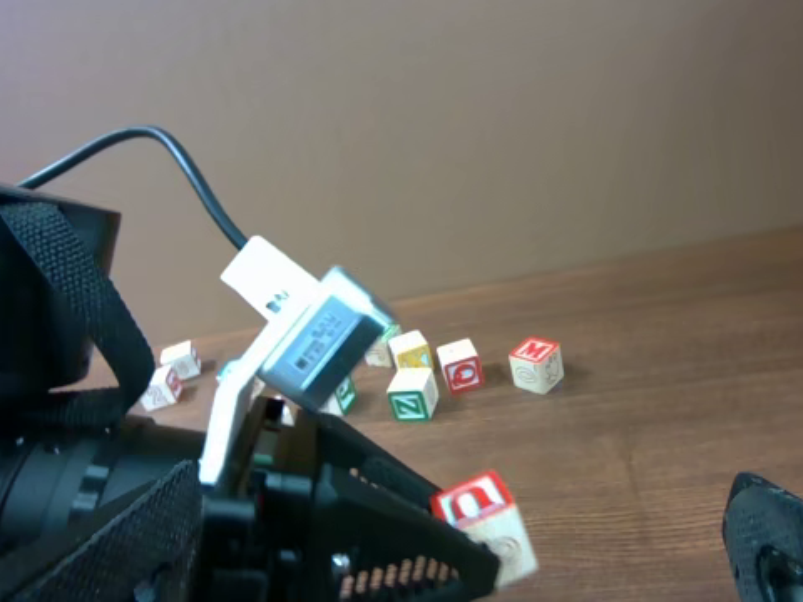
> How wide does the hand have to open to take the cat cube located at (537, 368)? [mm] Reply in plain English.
Measured across, the cat cube located at (537, 368) comes to 41 mm.
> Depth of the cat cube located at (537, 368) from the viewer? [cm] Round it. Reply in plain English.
From the lens, the cat cube located at (537, 368) is about 42 cm away.
